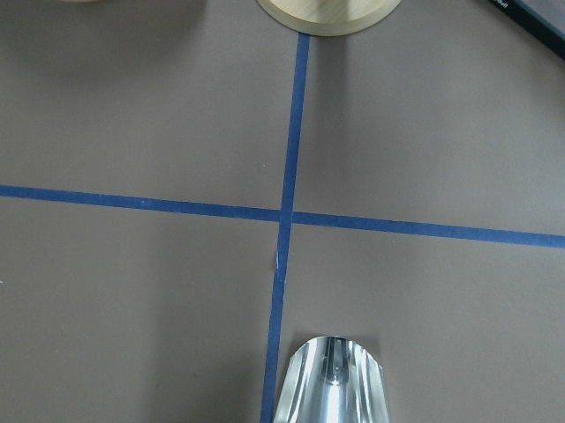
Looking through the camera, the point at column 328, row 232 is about 13.5 inches away.
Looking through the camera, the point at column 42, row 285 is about 13.9 inches away.
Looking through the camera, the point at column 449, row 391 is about 13.0 inches away.
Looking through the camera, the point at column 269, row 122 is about 13.8 inches away.
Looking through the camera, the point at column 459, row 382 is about 13.0 inches away.
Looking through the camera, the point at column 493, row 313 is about 13.0 inches away.
